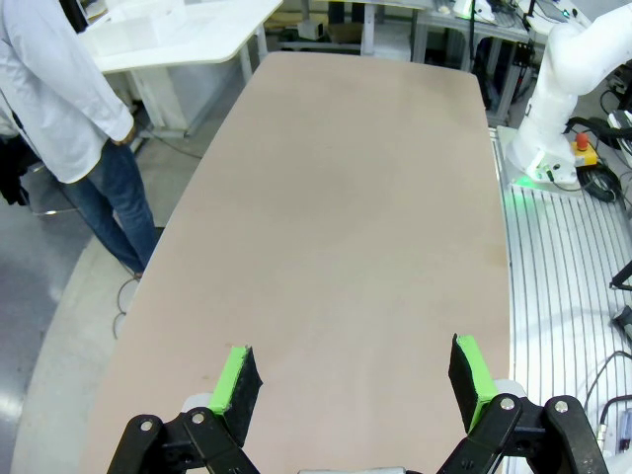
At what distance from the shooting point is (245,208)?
2.078 ft

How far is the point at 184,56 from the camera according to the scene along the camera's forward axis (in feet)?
3.399

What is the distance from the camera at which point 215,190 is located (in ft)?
2.174

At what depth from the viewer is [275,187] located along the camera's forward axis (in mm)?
658

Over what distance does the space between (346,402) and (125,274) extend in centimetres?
150.8

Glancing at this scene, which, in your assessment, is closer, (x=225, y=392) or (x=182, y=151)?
(x=225, y=392)

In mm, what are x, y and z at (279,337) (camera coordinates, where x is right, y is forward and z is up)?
(-52, 501, -135)

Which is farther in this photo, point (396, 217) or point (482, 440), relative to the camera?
point (396, 217)

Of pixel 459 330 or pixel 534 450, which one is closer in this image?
pixel 534 450

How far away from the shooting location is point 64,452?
43.06 inches

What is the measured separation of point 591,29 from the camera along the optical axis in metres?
0.463

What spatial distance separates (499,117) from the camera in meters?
1.872

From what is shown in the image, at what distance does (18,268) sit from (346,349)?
2.184m

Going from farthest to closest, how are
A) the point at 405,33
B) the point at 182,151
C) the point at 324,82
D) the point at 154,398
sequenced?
the point at 405,33 > the point at 182,151 > the point at 324,82 > the point at 154,398

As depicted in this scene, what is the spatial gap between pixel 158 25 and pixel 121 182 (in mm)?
651

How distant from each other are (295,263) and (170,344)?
234mm

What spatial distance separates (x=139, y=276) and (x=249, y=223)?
4.022 ft

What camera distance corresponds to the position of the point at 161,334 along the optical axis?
1.662 feet

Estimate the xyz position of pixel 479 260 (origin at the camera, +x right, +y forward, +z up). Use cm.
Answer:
(27.0, 55.1, -2.9)

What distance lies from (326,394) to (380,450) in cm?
10.7

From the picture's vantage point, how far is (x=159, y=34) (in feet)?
3.700

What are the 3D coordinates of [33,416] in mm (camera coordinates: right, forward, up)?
(-1355, 1174, -830)

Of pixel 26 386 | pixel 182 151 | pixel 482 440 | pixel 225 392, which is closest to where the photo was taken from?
pixel 482 440
